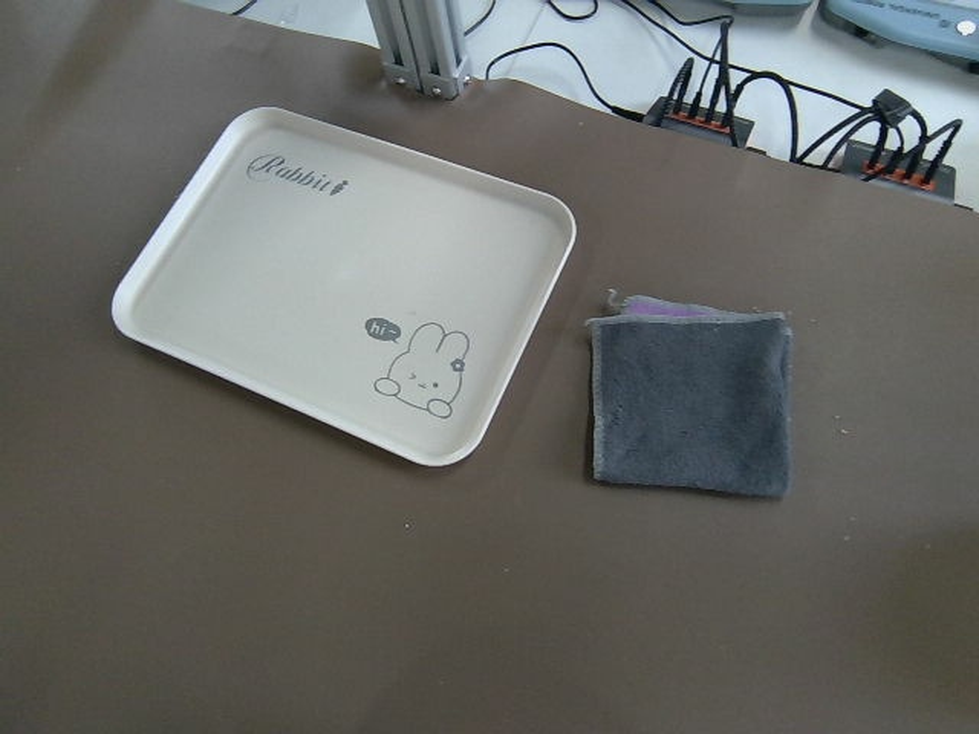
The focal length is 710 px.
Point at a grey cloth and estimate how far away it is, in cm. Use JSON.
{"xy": [689, 386], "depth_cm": 46.6}
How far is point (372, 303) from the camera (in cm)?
52.3
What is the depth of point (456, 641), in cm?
43.3
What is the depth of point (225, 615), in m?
0.453
